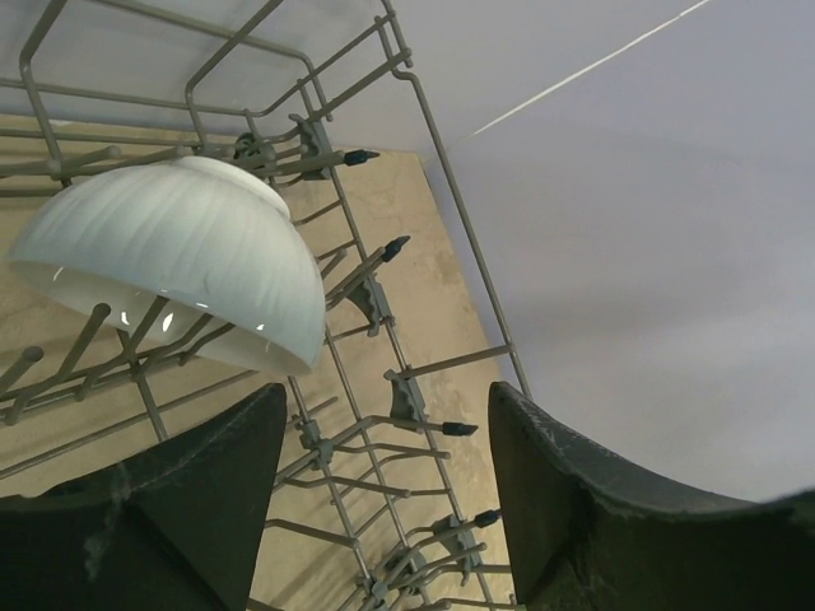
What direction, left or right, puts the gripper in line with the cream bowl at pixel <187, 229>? Left, no doubt.
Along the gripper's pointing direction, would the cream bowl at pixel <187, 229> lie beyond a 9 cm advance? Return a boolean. false
